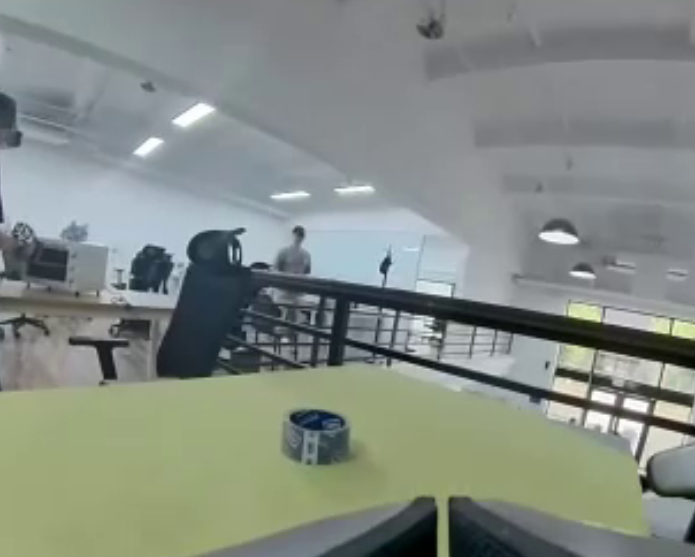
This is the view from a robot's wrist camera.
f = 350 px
In this image, the depth of the tape at pixel <316, 433> is roughly 41 cm.
Of pixel <475, 477> and pixel <238, 97>, the one farther from the camera is pixel <238, 97>.
From the lens, pixel <369, 215> is about 595 cm away.
When pixel <284, 477> and pixel <604, 157> are compared by distance to the camera, the closer is pixel <284, 477>.
From where the picture was taken, pixel <348, 42> is about 307 cm away.
In this image, the depth of pixel <597, 146> is roughly 362 cm.
The straight-line distance between the tape at pixel <316, 433> and pixel <369, 215> is 569 cm.
